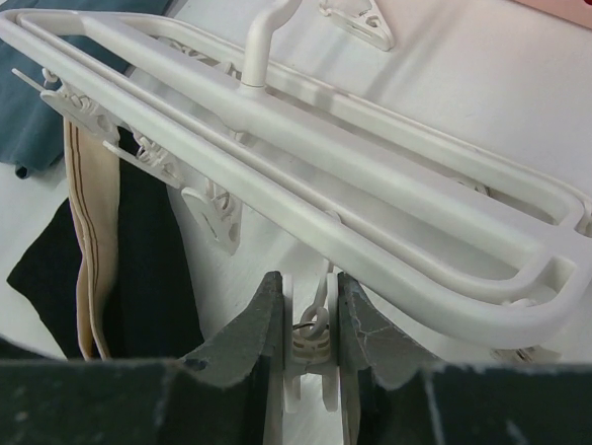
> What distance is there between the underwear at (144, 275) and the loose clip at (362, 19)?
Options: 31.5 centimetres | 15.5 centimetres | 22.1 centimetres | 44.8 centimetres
22.1 centimetres
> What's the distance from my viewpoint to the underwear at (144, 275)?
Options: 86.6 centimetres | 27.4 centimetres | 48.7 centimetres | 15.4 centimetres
27.4 centimetres
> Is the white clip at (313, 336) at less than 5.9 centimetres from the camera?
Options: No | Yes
No
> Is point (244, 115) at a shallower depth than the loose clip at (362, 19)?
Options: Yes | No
Yes
